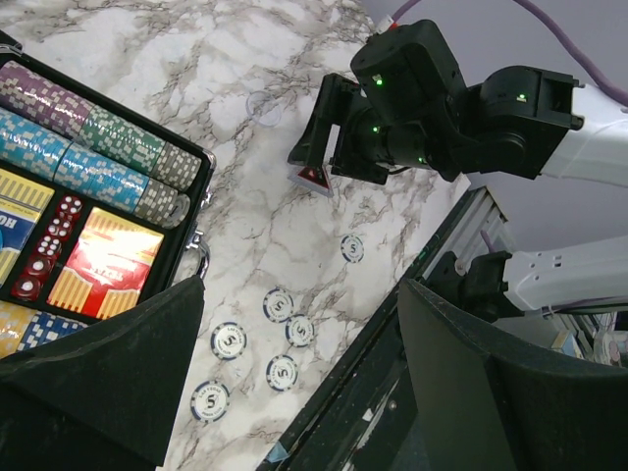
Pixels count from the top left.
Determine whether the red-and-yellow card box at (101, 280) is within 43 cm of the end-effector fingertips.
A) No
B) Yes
B
